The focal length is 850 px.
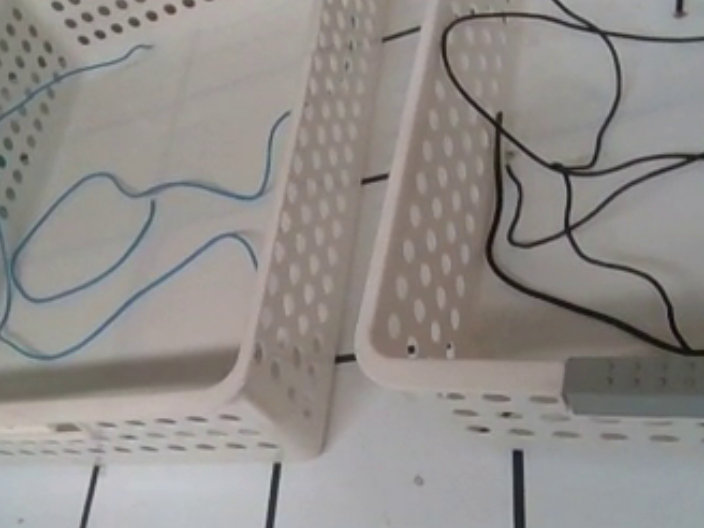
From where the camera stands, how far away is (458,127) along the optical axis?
1.171 ft

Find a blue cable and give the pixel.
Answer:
(144, 204)

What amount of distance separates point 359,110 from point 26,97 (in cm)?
24.7

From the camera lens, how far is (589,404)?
9.44 inches

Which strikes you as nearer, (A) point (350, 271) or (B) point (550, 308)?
(B) point (550, 308)

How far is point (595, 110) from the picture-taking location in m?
0.394

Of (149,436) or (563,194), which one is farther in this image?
(563,194)

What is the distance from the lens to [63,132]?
22.38 inches

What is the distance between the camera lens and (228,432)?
0.321 metres

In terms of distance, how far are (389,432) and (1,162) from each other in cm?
32.0

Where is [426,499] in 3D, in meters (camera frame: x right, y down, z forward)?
(0.028, 0.089, 0.323)

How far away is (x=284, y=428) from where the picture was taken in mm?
317

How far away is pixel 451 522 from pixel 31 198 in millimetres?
357

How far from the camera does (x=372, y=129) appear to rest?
445 mm

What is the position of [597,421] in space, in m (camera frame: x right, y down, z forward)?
(0.077, 0.050, 0.279)

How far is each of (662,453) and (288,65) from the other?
308 mm

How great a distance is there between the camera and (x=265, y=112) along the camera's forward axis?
0.489 metres
